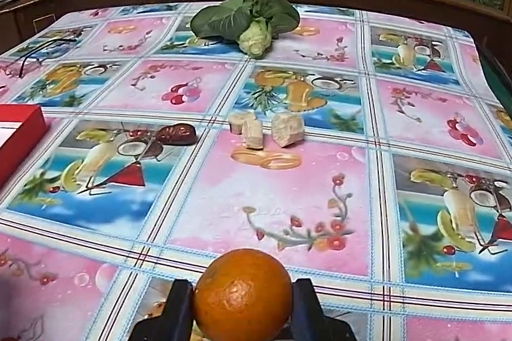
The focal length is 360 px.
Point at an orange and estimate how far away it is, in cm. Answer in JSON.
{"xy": [241, 304], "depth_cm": 10.2}
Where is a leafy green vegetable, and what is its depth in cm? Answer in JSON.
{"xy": [254, 16], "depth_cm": 40.9}
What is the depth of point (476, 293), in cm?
18.1
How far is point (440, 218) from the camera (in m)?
0.227
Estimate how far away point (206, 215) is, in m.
0.235
